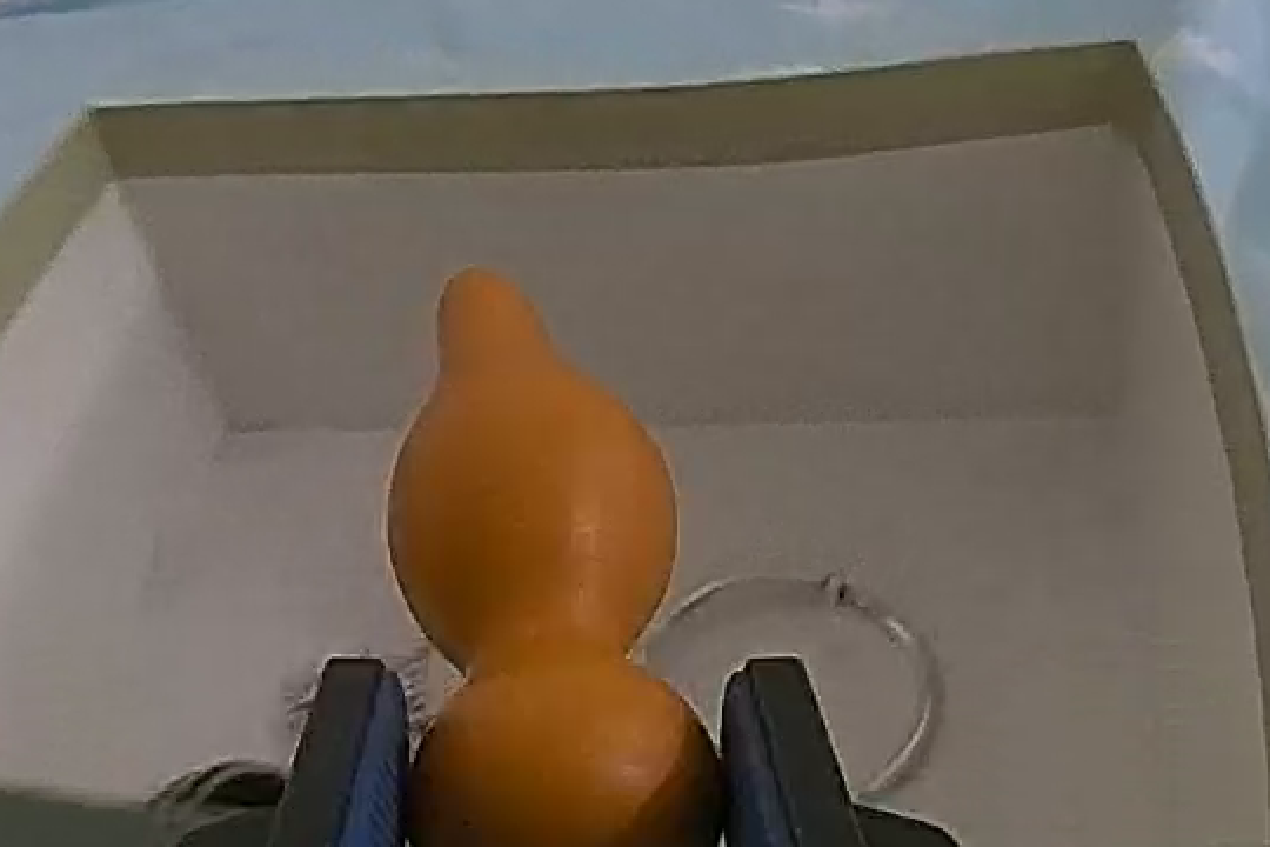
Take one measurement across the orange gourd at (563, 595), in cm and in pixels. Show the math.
Real size ≈ 2.5 cm
Edges: (406, 609), (671, 587)
Apparent size = √((671 − 406)² + (609 − 587)²) = 266 px
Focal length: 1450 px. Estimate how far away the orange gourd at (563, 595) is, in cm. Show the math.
Depth = focal length × real size / apparent size = 1450 × 2.5 / 266 = 13.6 cm
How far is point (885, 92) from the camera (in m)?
0.276
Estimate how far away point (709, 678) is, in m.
0.301
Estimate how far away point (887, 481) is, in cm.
33.1
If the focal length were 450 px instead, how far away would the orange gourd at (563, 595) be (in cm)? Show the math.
Depth = focal length × real size / apparent size = 450 × 2.5 / 266 = 4.2 cm
